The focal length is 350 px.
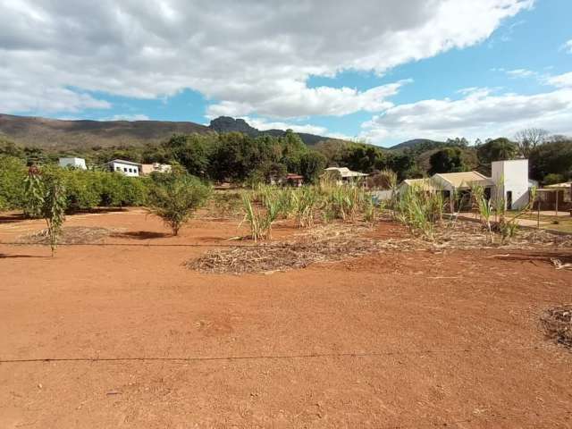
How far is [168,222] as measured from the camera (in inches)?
404

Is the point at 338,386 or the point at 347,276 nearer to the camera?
the point at 338,386

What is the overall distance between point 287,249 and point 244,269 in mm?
1465

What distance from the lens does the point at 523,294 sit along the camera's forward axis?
4.39m

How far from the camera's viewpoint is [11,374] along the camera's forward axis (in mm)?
2762

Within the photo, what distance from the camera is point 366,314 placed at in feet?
12.6

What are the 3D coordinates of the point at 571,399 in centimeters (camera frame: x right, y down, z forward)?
(188, 121, 230)

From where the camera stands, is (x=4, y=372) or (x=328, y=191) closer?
(x=4, y=372)

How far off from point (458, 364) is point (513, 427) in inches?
27.6

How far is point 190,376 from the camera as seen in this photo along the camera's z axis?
2.68m

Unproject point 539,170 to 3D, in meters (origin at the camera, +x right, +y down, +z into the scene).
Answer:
(26.97, -4.71, 37.22)

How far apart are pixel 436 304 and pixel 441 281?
3.36 ft

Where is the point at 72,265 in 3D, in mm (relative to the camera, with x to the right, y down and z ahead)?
(-3983, 960, 6535)

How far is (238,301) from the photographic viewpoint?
14.4ft

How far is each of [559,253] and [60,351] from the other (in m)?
8.18

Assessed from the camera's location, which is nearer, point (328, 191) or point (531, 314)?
point (531, 314)

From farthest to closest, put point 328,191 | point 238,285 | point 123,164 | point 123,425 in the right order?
point 123,164
point 328,191
point 238,285
point 123,425

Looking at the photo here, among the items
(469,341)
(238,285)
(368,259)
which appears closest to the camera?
(469,341)

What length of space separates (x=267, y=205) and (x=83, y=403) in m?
7.15

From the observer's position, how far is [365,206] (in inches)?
484

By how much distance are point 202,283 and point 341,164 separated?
47816 mm

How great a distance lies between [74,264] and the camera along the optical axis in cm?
669

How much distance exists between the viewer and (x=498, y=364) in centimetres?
275
